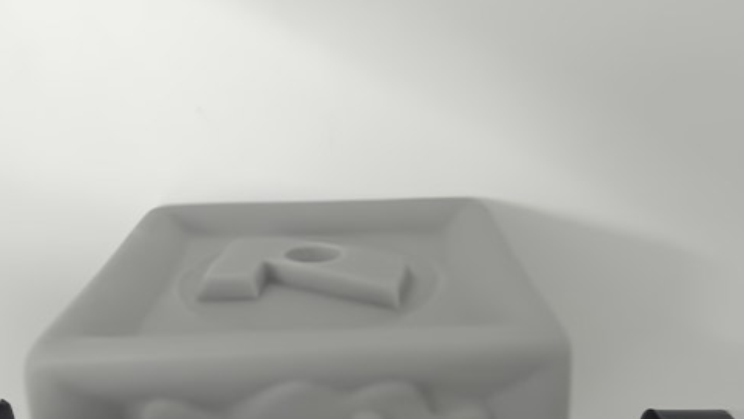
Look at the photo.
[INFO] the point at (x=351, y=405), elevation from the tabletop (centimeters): 5
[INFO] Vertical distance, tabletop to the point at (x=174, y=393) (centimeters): 5
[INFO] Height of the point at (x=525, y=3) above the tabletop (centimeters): 0
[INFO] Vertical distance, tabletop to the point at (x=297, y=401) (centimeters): 5
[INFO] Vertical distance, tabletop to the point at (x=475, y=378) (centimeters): 5
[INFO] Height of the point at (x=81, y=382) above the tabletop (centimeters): 5
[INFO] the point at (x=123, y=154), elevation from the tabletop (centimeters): 0
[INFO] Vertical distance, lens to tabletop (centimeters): 12
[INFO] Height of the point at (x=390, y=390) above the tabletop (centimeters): 5
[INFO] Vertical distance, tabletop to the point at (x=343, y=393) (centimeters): 5
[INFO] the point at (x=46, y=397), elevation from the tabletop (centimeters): 5
